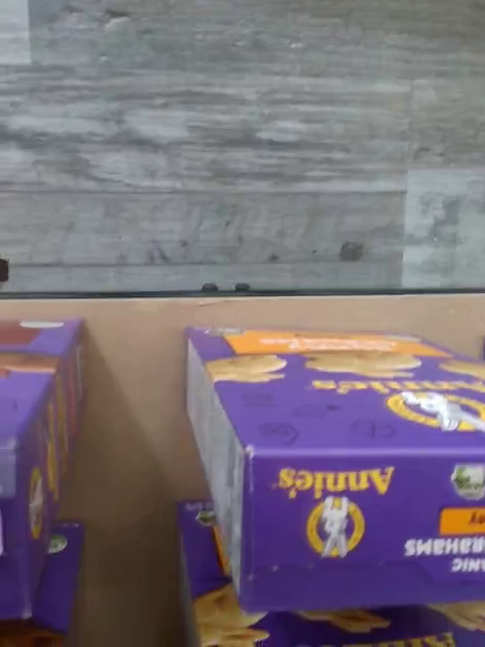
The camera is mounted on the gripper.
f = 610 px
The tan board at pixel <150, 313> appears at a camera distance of 0.347 m.
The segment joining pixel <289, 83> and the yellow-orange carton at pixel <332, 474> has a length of 0.315 m.
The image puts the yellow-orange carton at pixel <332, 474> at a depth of 0.160 m.
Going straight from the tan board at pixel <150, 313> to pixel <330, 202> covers 0.158 m.
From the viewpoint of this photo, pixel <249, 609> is 0.163 m away.
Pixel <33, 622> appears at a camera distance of 0.267 m.
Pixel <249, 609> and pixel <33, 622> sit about 0.148 m from each other.
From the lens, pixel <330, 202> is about 0.421 m away.
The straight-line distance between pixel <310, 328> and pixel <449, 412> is 0.173 m.
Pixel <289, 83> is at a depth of 0.402 m.
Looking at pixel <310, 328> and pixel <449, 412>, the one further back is pixel <310, 328>.
